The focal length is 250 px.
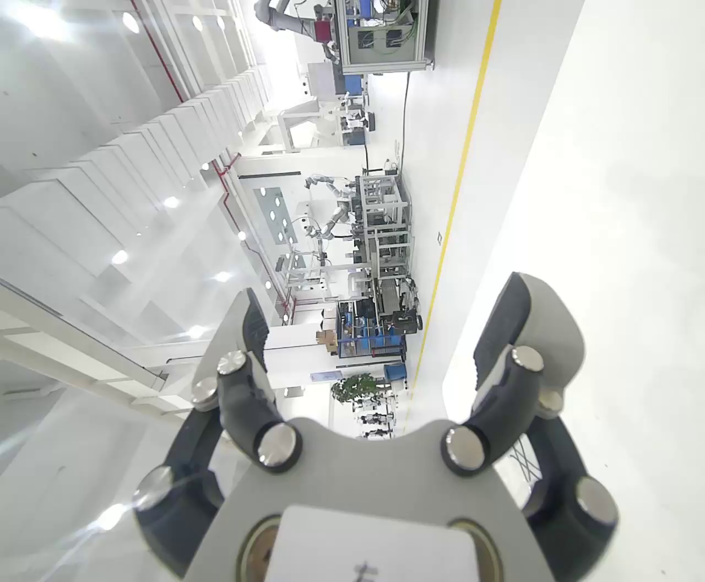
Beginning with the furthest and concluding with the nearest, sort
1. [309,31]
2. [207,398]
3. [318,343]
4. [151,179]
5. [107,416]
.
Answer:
[318,343] → [107,416] → [151,179] → [309,31] → [207,398]

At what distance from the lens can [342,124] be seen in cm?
599.3

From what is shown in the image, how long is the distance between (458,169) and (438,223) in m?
0.78

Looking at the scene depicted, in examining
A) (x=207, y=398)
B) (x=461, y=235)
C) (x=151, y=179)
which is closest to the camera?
(x=207, y=398)

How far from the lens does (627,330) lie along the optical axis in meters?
0.21

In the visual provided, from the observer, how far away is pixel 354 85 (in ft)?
18.82

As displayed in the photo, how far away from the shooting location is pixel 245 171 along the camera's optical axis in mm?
5947

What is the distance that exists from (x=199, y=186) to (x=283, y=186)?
1.82 m

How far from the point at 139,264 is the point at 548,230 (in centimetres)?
480.1

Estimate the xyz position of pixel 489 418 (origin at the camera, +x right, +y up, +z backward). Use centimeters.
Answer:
(3.0, -3.8, -6.3)

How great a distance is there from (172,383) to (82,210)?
3.27m

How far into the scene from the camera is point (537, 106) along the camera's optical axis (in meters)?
1.23

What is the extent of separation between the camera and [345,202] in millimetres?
4375

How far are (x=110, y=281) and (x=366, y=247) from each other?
354.8cm

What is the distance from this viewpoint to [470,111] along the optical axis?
6.247 feet

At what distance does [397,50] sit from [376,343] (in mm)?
5074

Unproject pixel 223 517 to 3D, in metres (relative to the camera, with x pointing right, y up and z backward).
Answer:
(-0.031, -0.050, -0.050)

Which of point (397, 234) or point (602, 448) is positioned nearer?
point (602, 448)

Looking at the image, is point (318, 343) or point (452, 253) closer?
point (452, 253)

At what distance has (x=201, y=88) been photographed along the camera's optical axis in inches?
167.78

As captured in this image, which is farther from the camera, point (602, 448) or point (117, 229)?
point (117, 229)

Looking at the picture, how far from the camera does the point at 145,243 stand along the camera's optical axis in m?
3.62

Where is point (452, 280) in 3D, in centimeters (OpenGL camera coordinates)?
(84.1, -8.5, -262.6)
